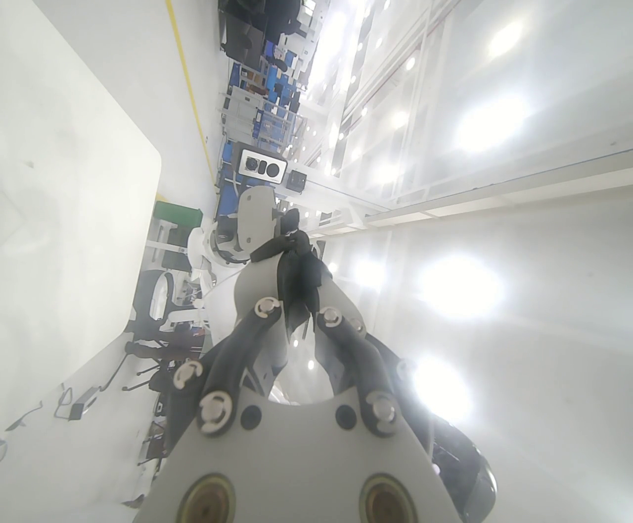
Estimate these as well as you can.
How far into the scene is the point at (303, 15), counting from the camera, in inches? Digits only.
138.3
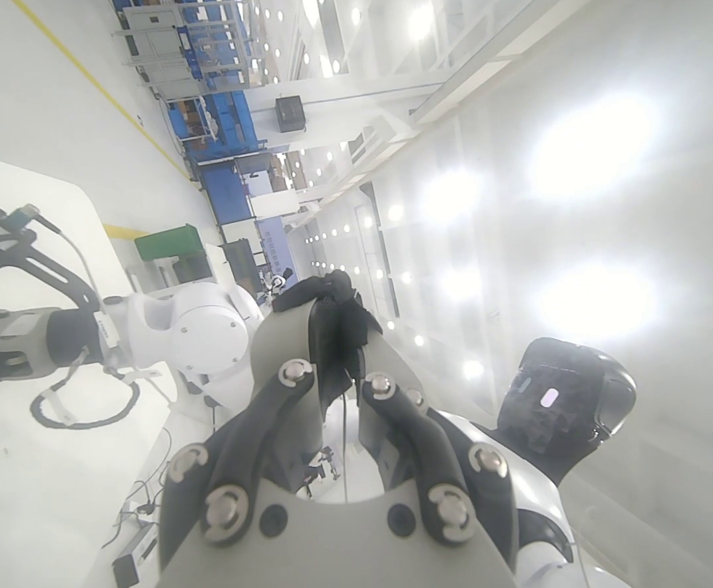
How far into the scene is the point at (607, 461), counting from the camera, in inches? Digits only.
207.4
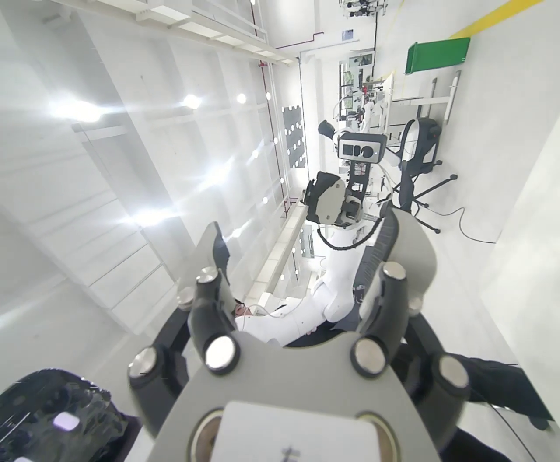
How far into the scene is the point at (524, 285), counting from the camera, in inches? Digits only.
13.2
